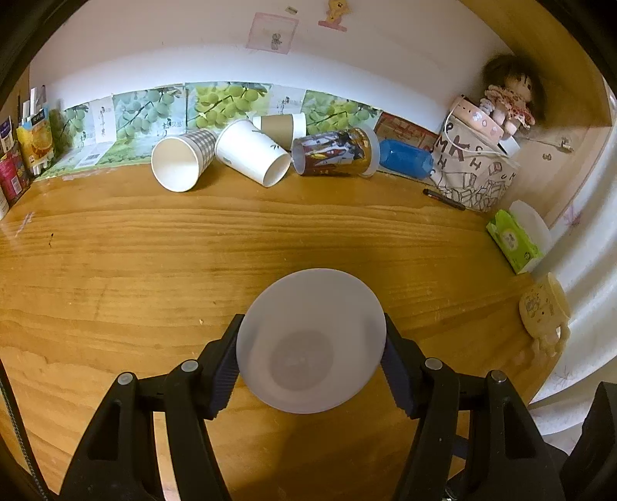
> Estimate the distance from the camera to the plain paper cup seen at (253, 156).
26.0 centimeters
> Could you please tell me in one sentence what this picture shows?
A black gripper holds a round white object above a tabletop, with several cups lying on their sides towards the back.
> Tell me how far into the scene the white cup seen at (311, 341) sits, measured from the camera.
9.0 centimeters
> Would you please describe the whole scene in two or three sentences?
A black two-fingered gripper holds a round white object over a brown table. Along the back are several tipped-over cups and a strip printed with green grapes, with a light wall behind. On the right are a doll, a bag with dark printed patterns, a green and white packet and a pale yellow mug.
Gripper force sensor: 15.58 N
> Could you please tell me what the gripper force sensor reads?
It reads 15.58 N.
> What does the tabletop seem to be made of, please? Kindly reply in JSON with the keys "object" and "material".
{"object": "tabletop", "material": "wood"}
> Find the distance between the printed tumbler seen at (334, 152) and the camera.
30.2 centimeters
